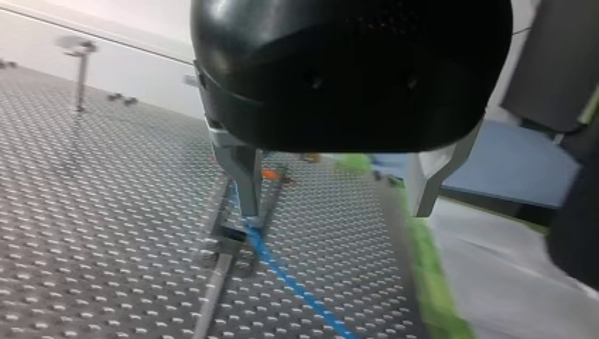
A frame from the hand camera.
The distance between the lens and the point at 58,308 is 12 in.
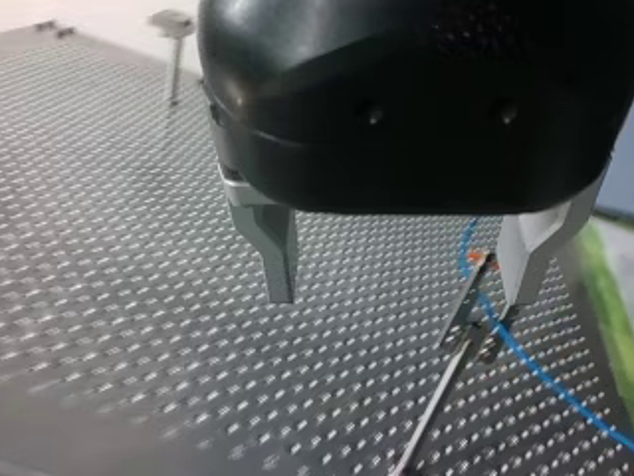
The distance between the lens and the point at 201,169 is 26 in.
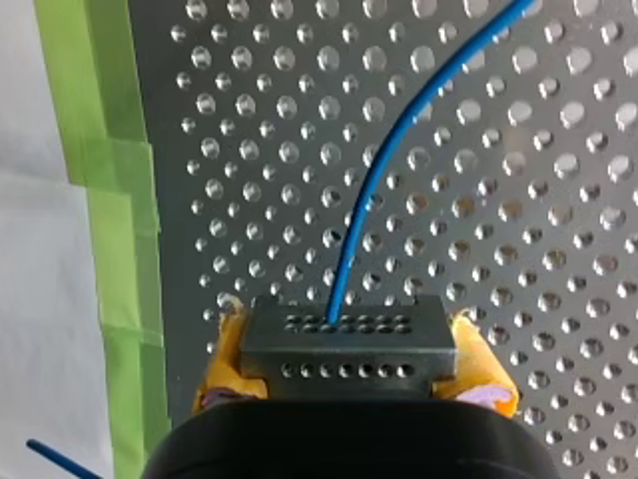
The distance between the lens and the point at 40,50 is 12 in.
